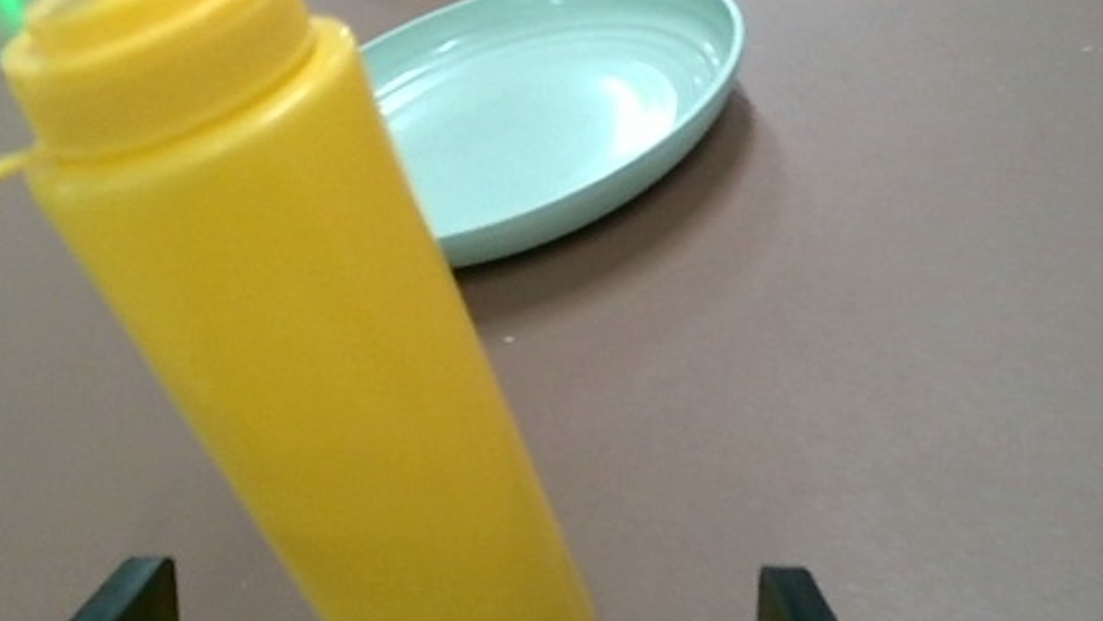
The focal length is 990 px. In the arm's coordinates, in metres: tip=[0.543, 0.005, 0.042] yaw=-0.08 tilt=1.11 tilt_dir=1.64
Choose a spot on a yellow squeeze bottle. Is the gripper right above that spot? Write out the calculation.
Yellow squeeze bottle: pixel (294, 351)
Going straight down, the gripper lands at: (477, 586)
Offset right in the picture ~ -0.005 m
Offset up in the picture ~ -0.003 m
Picture right, in the arm's axes = (cos(yaw), sin(yaw)) = (cos(-0.08), sin(-0.08)) = (0.997, -0.080)
Picture up, in the arm's axes = (-sin(yaw), cos(yaw)) = (0.080, 0.997)
Move = offset right * picture right + offset up * picture up = -0.005 * (0.997, -0.080) + (-0.003) * (0.080, 0.997) = (-0.005, -0.003) m
New position = tip + move = (0.543, 0.005) + (-0.005, -0.003) = (0.538, 0.002) m
Length of the move = sqrt((-0.005)**2 + (-0.003)**2) = 0.006 m
Lined up (within 0.02 m)? 0.006 < 0.02, so yes
